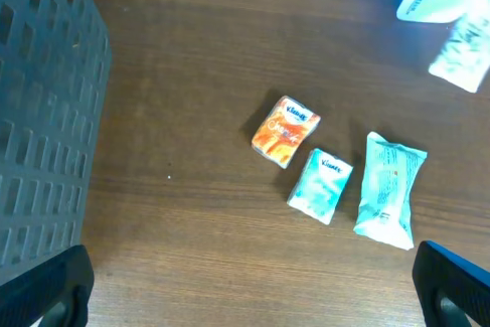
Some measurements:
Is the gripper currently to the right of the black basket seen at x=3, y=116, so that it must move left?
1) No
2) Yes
2)
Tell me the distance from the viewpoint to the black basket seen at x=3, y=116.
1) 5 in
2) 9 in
2)
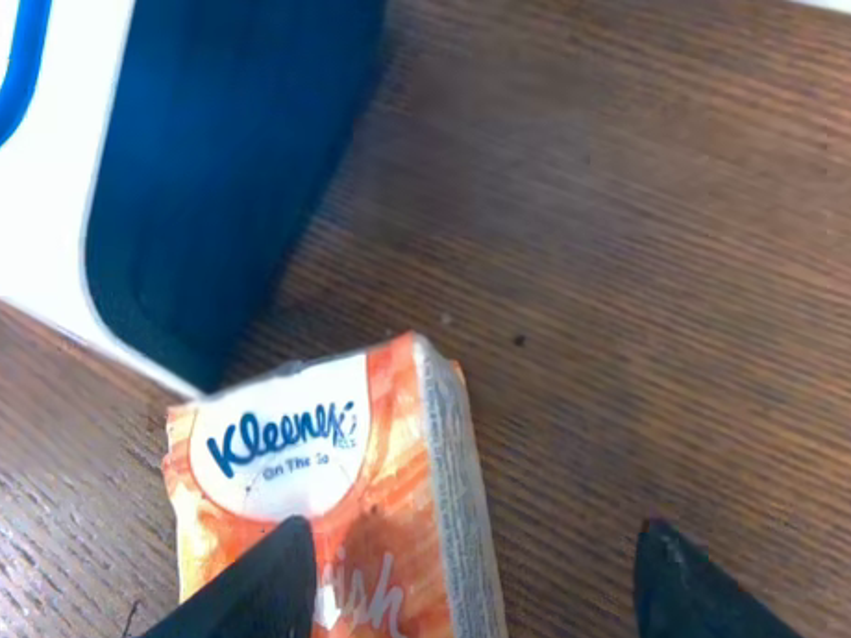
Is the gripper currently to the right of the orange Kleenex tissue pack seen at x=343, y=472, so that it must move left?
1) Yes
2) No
1)
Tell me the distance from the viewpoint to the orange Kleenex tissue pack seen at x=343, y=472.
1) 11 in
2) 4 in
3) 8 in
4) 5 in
2)
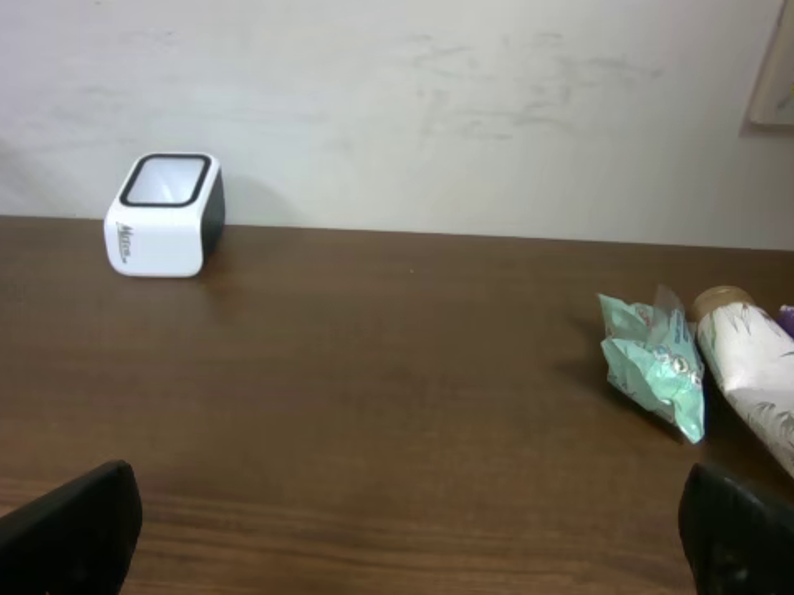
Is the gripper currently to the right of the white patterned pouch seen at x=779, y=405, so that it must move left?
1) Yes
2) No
2)
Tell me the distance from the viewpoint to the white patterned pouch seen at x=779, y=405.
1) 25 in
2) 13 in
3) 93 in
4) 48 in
2)
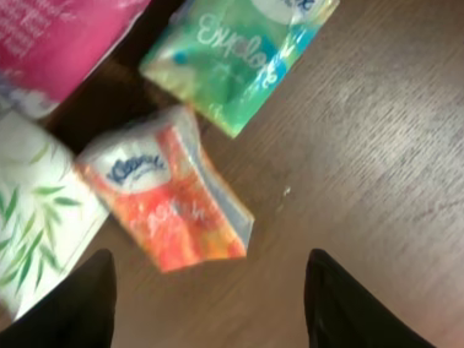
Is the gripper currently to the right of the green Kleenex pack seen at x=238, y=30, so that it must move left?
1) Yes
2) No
2)
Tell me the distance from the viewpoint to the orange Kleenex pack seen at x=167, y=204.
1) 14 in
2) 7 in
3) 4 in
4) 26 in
2)
